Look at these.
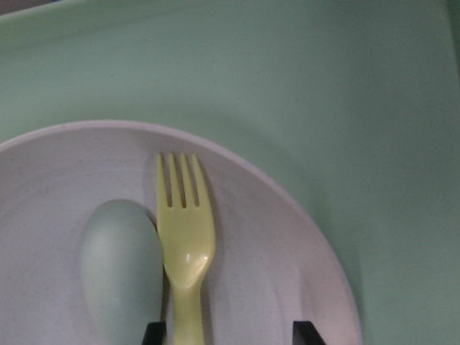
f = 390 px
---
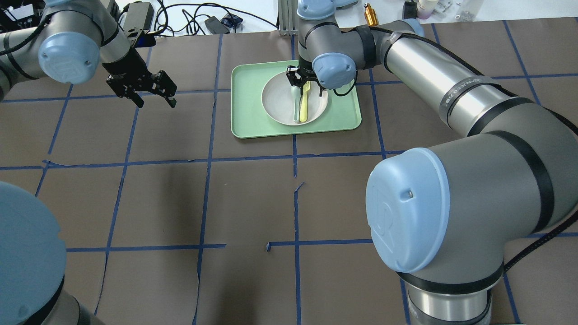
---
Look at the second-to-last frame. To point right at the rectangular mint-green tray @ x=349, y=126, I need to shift 2 inches to the right and 4 inches up.
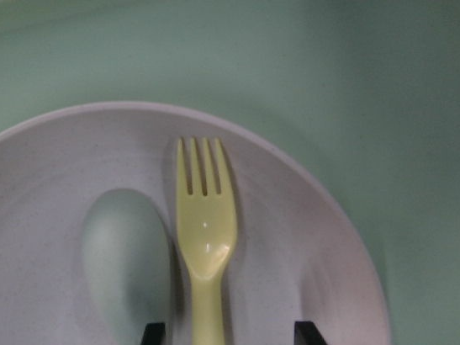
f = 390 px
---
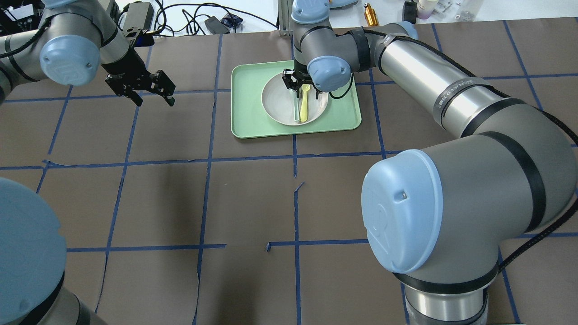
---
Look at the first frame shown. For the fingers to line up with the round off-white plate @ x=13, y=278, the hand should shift 4 inches to the left.
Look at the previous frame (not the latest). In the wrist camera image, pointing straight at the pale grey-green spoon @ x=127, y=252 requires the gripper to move up.
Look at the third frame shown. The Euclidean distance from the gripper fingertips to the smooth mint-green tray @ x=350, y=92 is 5 inches.
